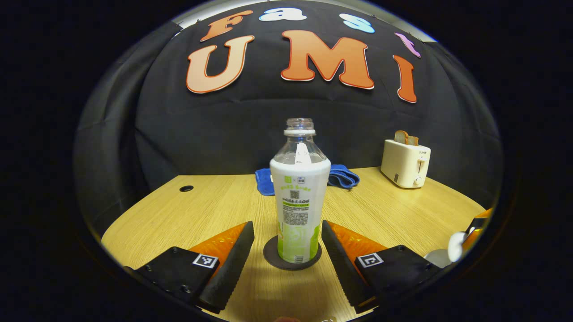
> Of the spot at (288, 182) and the coaster at pixel (284, 263), which has the smaller depth?
The spot at (288, 182)
> What's farther from the viewpoint: the spot at (313, 269) or the spot at (204, 73)?
The spot at (204, 73)
> Estimate the distance between the camera and the spot at (168, 213). Measure in m.
0.262 m
> What's the distance to the spot at (322, 141) from the camera position? Measure in m.
0.502 m
> When you look at this picture and think about how far things are from the camera, which would you say is nearer, the spot at (390, 239) or the spot at (325, 64)?
The spot at (390, 239)
